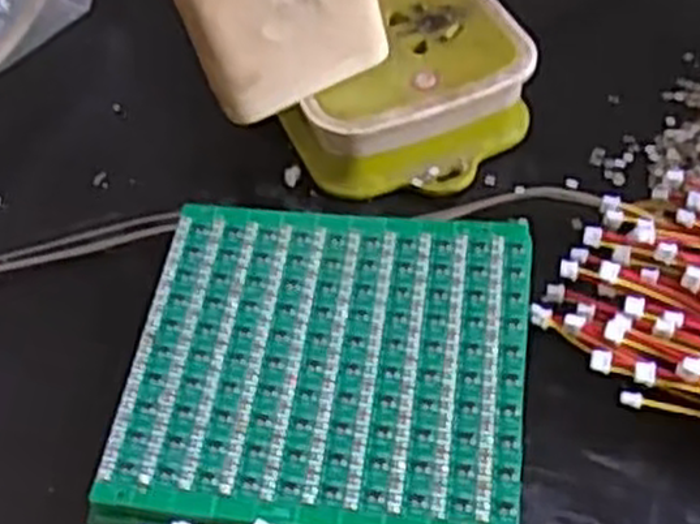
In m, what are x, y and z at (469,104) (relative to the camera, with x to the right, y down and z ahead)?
(0.036, -0.047, 0.299)

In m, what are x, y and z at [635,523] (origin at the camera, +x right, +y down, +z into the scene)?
(0.069, 0.063, 0.246)

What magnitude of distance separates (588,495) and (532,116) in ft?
0.435

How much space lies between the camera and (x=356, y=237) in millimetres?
280

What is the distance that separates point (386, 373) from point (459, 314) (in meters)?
0.026

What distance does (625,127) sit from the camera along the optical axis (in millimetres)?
326

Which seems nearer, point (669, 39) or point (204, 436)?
point (204, 436)

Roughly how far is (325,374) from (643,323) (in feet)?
0.277

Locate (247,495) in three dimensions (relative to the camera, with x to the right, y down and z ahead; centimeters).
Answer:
(-2.4, 5.5, 23.4)

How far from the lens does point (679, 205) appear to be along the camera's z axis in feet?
0.953

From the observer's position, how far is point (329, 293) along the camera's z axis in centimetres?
26.9

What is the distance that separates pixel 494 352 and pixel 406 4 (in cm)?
13.0

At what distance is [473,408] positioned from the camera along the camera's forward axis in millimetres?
244

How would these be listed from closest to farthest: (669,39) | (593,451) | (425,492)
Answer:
(425,492)
(593,451)
(669,39)

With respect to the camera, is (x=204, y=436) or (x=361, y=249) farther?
(x=361, y=249)

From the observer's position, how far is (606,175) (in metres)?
0.314

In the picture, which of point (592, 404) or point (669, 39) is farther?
point (669, 39)

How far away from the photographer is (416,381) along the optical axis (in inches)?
9.86

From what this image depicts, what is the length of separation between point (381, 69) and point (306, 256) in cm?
6.7

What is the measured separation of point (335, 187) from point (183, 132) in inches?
5.18

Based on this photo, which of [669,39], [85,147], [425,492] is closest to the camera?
[425,492]

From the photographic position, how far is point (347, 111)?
293 mm

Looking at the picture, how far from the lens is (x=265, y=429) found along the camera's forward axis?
245 millimetres
